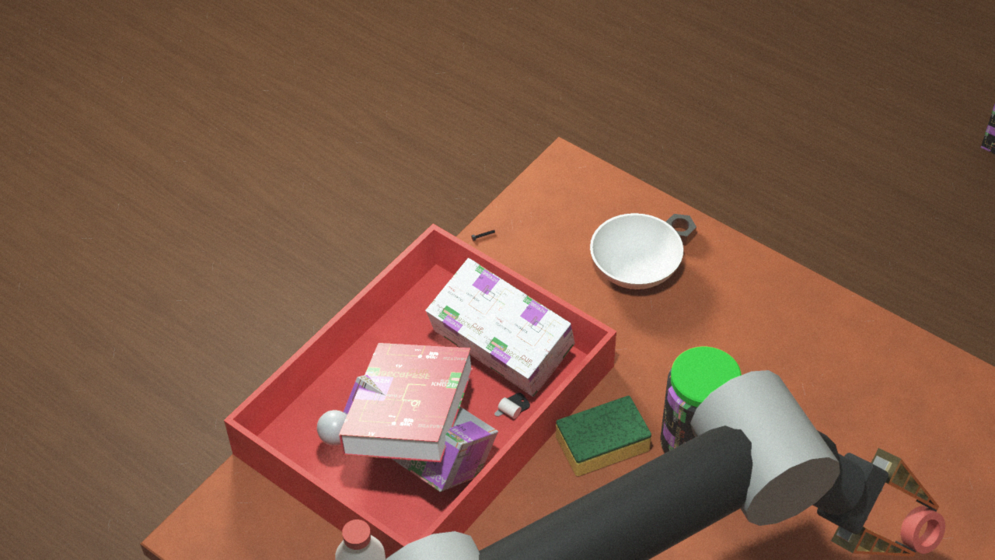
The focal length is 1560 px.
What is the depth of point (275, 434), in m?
1.971
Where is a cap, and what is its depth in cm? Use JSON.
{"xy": [509, 407], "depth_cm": 196.9}
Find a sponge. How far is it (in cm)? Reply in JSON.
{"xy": [603, 435], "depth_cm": 192.3}
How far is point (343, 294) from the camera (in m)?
2.917
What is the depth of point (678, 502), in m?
1.481
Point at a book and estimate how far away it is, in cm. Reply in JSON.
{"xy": [407, 403], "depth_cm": 186.0}
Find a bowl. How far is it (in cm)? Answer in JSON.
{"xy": [636, 250], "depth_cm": 215.5}
